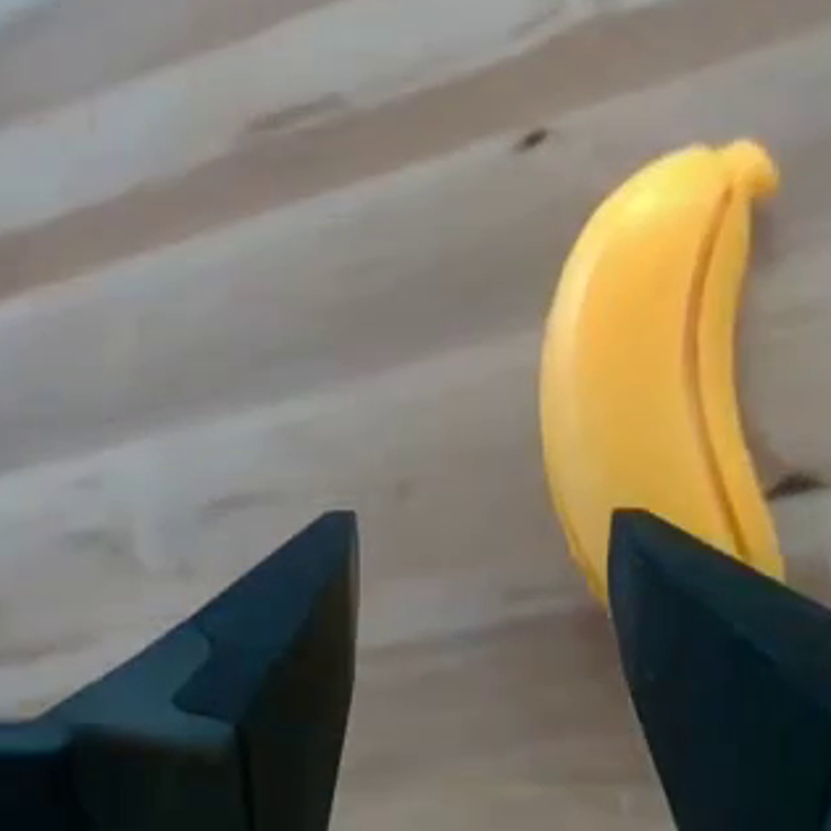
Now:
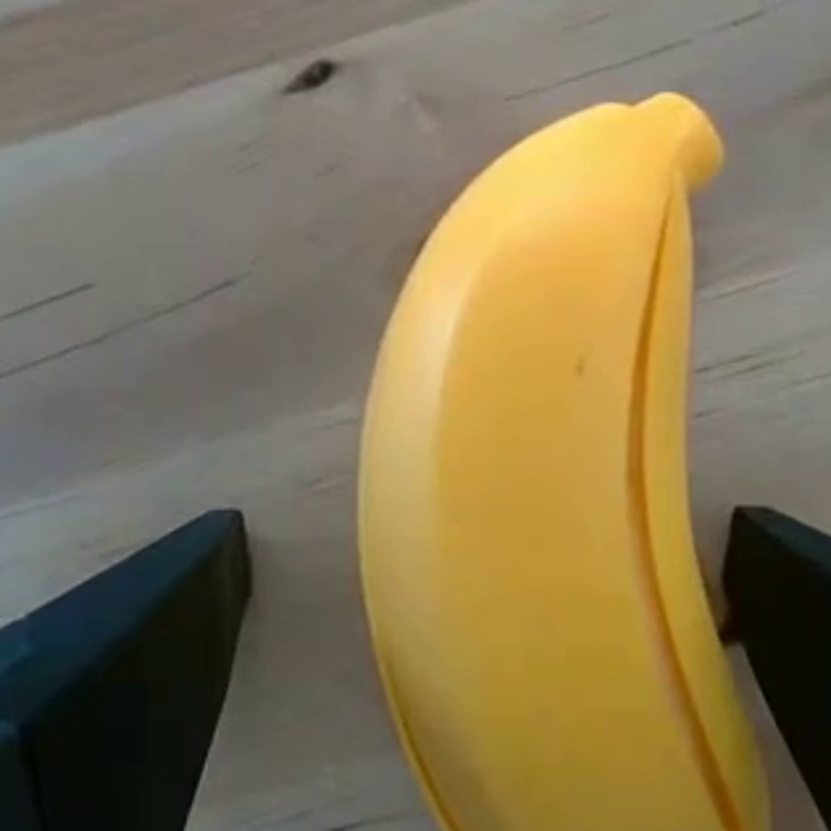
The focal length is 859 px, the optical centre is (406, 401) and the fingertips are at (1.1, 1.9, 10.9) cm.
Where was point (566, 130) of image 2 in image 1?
[675, 162]
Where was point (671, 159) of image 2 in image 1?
[734, 183]
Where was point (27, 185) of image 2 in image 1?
[366, 204]
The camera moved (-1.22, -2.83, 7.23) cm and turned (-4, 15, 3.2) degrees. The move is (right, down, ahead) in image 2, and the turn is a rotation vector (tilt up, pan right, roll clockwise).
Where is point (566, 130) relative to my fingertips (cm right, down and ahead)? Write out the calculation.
In image 1: (675, 162)
Lens distortion: small
With the camera's turn undone = (675, 162) rotated by (4, -15, -3.2) degrees = (430, 100)
Parallax in x = 430 - 566 = -136 px
Pixels from centre = 430 - 406 = 24 px
Depth = (focal length * move right - pixels from centre * move ahead) / parallax = (859 * (-1.22) - 24 * 7.23) / (-136) = (-1047.98 - 173.52) / (-136) = -1221.5 / (-136) = 9.0 cm
Right of the camera = (x - centre x) * depth / focal length = (566 - 406) * 9.0 / 859 = 1.7 cm
Down from the camera = (y - centre y) * depth / focal length = (130 - 401) * 9.0 / 859 = -2.8 cm
Offset = (right, down, depth) - fingertips = (1.7, -2.8, 9.0) - (1.1, 1.9, 10.9) = (0.6, -4.7, -1.9) cm
Between the fingers? no
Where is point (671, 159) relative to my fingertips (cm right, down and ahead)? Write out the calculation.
In image 1: (734, 183)
Lens distortion: small
With the camera's turn undone = (734, 183) rotated by (4, -15, -3.2) degrees = (485, 122)
Parallax in x = 485 - 671 = -186 px
Pixels from centre = 485 - 406 = 79 px
Depth = (focal length * move right - pixels from centre * move ahead) / parallax = (859 * (-1.22) - 79 * 7.23) / (-186) = (-1047.98 - 571.17) / (-186) = -1619.15 / (-186) = 8.7 cm
Right of the camera = (x - centre x) * depth / focal length = (671 - 406) * 8.7 / 859 = 2.7 cm
Down from the camera = (y - centre y) * depth / focal length = (159 - 401) * 8.7 / 859 = -2.5 cm
Offset = (right, down, depth) - fingertips = (2.7, -2.5, 8.7) - (1.1, 1.9, 10.9) = (1.6, -4.4, -2.2) cm
Between the fingers? no
